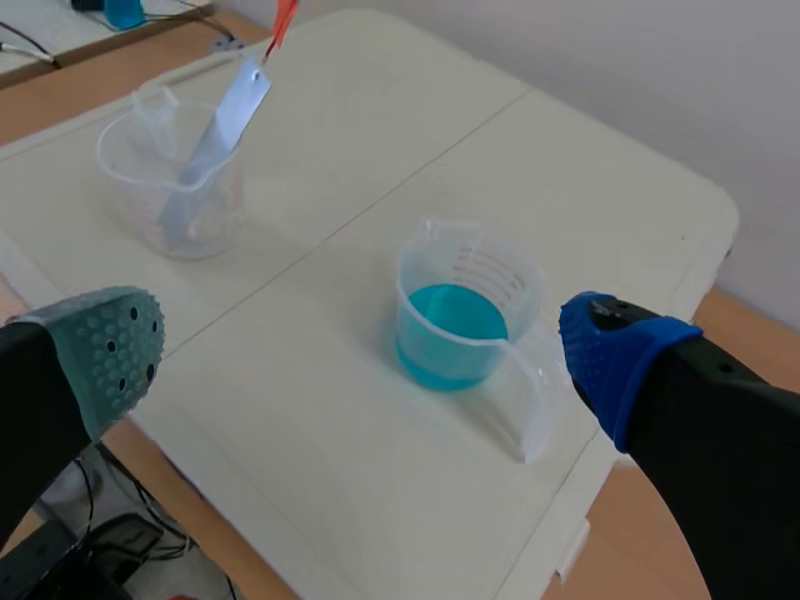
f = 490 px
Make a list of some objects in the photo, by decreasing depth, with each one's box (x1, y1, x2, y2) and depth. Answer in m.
clear plastic measuring cup: [395, 220, 566, 461]; 0.364 m
clear plastic measuring cup: [96, 88, 244, 259]; 0.322 m
blue plastic object: [396, 284, 508, 391]; 0.306 m
blue plastic object: [560, 292, 702, 452]; 0.093 m
blue plastic object: [15, 286, 164, 440]; 0.092 m

